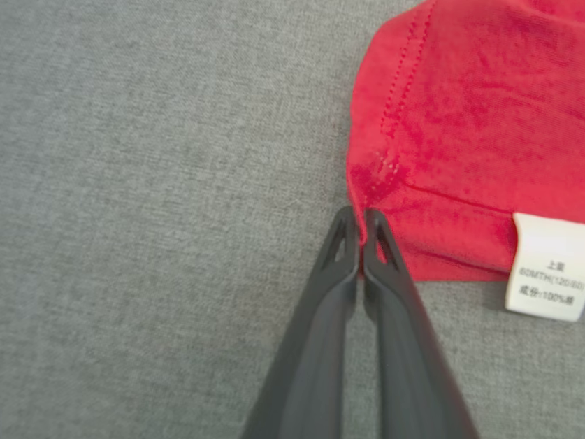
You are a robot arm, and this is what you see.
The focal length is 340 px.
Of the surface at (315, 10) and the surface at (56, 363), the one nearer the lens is the surface at (56, 363).
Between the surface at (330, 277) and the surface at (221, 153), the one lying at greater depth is the surface at (221, 153).
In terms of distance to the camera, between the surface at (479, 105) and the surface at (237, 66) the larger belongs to the surface at (237, 66).
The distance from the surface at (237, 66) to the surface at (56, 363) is 107 millimetres.
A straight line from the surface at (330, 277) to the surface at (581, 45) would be 104 millimetres long.
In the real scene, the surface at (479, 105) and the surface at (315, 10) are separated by 78 millimetres, point to point.
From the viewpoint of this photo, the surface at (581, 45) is 87 millimetres away.
